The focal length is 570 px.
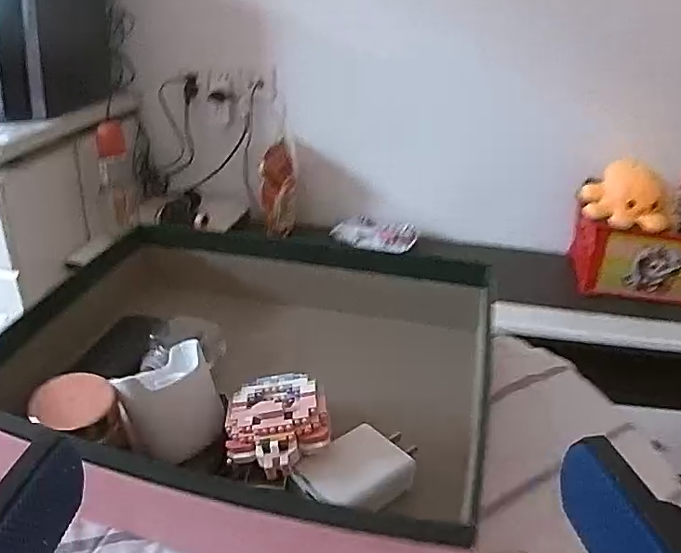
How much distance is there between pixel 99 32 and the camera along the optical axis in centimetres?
119.9

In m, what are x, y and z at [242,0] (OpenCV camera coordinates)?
(-0.223, -0.643, 1.214)

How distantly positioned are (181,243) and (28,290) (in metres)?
0.802

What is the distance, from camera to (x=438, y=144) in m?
1.270

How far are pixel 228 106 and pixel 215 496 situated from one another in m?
1.233

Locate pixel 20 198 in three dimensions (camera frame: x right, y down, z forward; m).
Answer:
(-0.623, -0.154, 0.990)

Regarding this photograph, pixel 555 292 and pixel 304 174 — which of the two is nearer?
pixel 555 292

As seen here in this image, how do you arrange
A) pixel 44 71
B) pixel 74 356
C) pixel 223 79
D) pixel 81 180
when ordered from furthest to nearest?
pixel 223 79 → pixel 81 180 → pixel 44 71 → pixel 74 356

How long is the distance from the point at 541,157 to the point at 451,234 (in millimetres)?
286

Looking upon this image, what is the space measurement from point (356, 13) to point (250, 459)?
1.142 metres

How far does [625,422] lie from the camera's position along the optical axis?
0.323m

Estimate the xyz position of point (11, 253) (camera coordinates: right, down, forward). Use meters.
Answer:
(-0.642, -0.046, 0.993)

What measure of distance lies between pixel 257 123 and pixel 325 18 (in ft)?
0.990

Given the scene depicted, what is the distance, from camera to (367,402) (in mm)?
343

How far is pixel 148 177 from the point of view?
4.671 feet

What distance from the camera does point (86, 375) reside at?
269 mm

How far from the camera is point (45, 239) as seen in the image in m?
1.088

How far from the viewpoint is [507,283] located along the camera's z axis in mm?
1162

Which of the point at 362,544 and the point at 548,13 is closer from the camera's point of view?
the point at 362,544

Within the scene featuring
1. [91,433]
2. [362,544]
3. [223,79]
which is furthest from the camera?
[223,79]

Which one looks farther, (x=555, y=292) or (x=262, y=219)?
(x=262, y=219)

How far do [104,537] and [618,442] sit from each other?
0.288m

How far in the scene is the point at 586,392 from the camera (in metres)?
0.348
